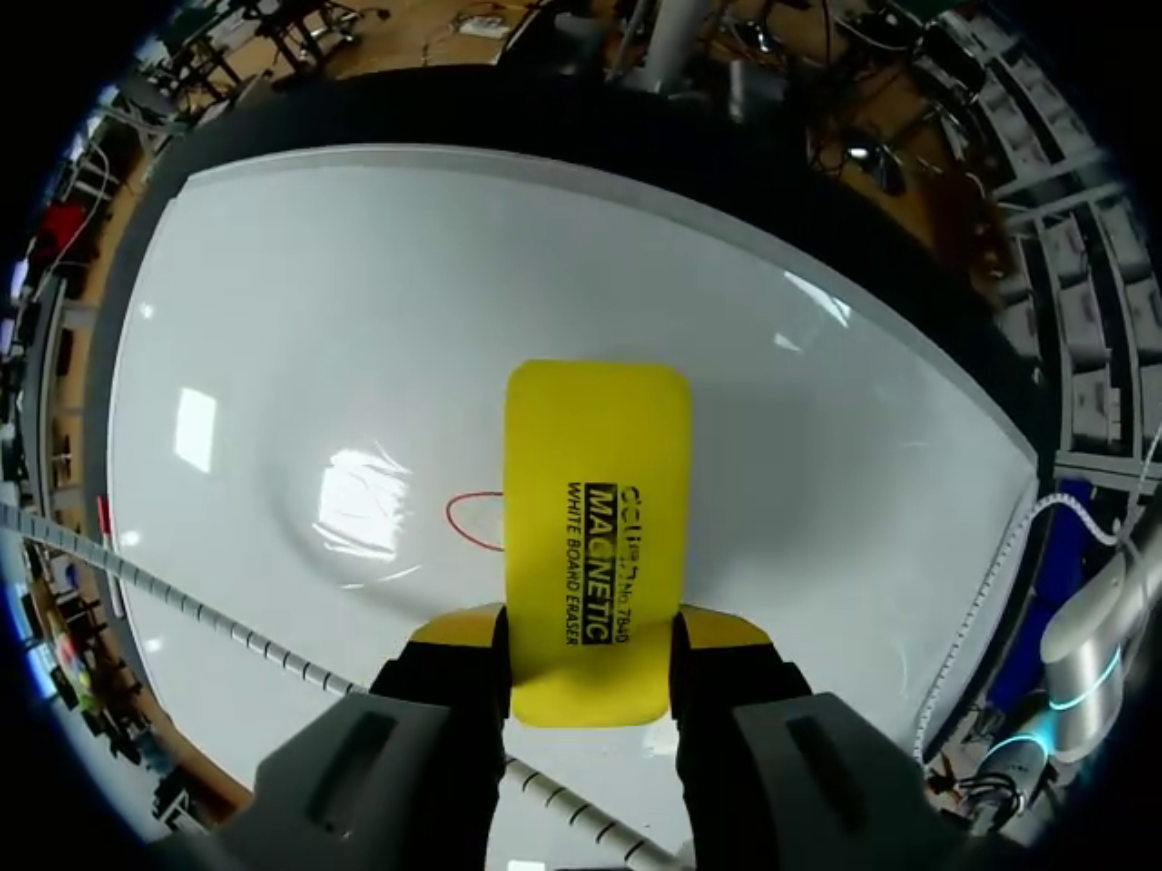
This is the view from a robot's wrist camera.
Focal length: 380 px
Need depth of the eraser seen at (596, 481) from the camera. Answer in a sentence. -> Relative to the camera, the eraser seen at (596, 481) sits at a depth of 8.8 cm.
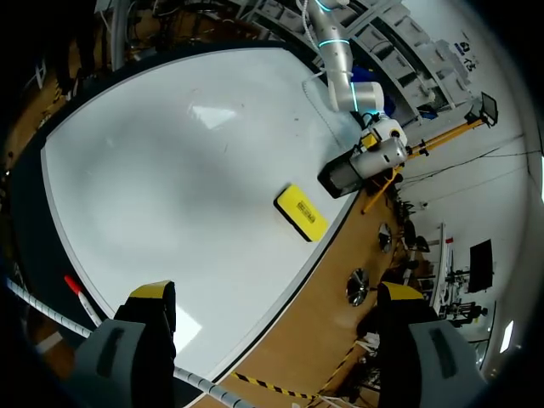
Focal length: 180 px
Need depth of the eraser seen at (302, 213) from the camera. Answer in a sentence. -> Relative to the camera, the eraser seen at (302, 213) sits at a depth of 31.8 cm.
